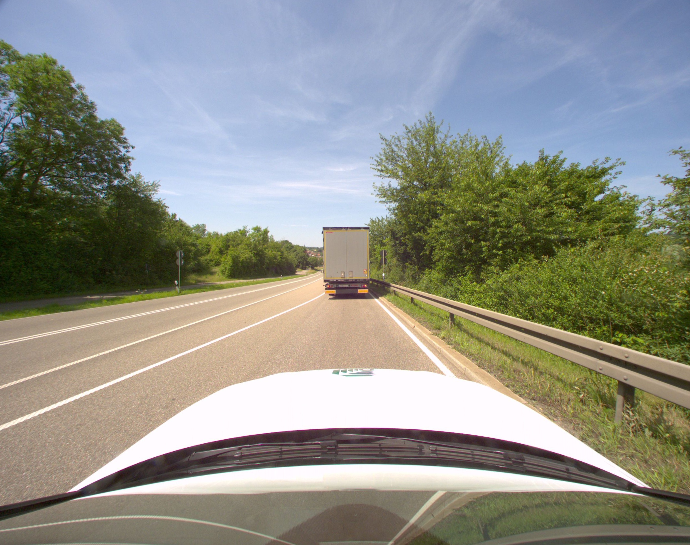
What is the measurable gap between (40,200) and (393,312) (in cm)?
2961

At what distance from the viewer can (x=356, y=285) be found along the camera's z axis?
14427 millimetres

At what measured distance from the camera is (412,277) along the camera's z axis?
1936 cm

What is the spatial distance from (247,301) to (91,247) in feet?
56.0

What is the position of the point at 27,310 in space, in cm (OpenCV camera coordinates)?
(-1497, 181, 1199)

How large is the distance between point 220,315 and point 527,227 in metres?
11.6

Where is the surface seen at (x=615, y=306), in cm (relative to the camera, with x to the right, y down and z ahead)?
(516, 69, 501)

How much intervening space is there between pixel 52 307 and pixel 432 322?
1778 centimetres

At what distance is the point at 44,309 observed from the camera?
12676 mm

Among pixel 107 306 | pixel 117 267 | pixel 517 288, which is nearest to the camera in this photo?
pixel 517 288

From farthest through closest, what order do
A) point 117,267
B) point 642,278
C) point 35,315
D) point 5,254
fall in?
point 117,267 → point 5,254 → point 35,315 → point 642,278

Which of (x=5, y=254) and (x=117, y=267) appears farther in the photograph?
(x=117, y=267)

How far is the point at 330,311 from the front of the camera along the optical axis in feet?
33.0

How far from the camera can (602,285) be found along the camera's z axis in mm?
5128

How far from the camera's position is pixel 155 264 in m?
30.4

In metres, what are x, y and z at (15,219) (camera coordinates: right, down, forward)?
(-21.43, -3.25, 16.54)

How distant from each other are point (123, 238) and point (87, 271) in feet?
14.8

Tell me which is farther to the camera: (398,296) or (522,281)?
(398,296)

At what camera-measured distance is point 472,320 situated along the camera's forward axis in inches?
198

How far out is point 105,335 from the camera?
6.59m

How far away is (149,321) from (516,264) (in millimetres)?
11931

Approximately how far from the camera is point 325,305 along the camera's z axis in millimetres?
11721

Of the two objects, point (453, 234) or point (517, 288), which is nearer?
point (517, 288)
